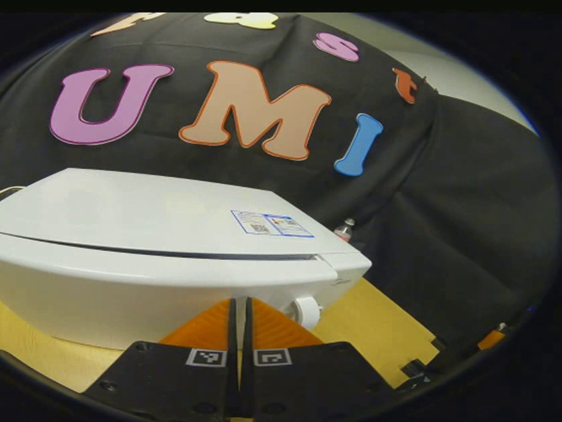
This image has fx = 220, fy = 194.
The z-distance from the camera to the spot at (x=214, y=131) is 45 centimeters.
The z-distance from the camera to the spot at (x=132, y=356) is 5 centimeters.
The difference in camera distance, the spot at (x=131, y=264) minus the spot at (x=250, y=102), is -35 centimeters.
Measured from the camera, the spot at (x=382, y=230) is 80 centimeters away.
